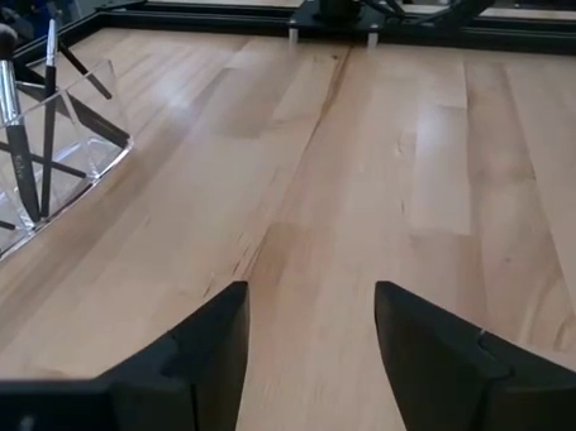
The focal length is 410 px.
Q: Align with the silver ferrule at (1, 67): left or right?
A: My answer: left.
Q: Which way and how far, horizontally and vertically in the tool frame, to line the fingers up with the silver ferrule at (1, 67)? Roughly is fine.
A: The gripper should go 0.20m to the left and 0.07m up.
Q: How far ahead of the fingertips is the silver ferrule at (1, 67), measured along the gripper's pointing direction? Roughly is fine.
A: About 0.21m.
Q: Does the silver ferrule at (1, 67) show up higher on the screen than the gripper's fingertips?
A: Yes.
